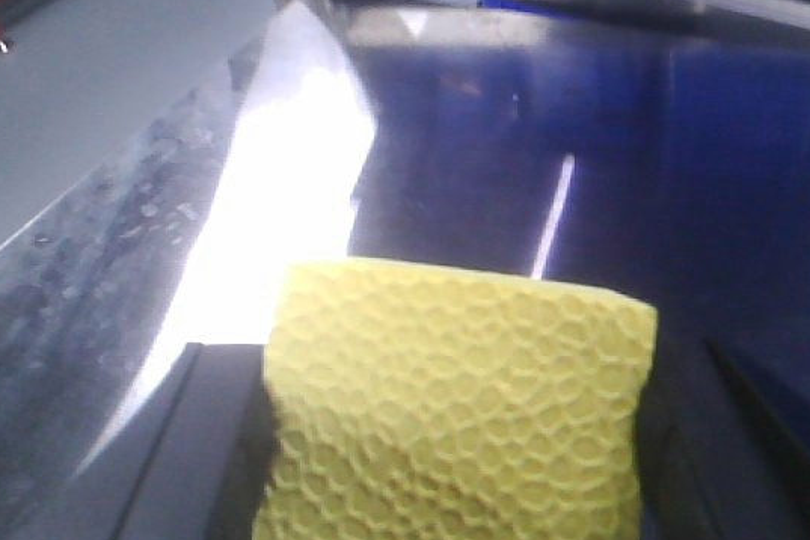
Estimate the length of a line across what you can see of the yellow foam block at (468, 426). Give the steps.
Real size ≈ 4.9 cm
Endpoints: (278, 413), (629, 438)
Apparent size = √((629 - 278)² + (438 - 413)²) = 352 px
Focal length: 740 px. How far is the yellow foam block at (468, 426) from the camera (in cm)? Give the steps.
Depth = focal length · real size / apparent size = 740 · 4.9 / 352 = 10.3 cm
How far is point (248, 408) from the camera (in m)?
0.093
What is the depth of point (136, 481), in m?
0.082
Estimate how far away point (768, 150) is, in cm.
47.5
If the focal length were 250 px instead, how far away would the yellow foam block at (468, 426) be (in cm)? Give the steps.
Depth = focal length · real size / apparent size = 250 · 4.9 / 352 = 3.5 cm
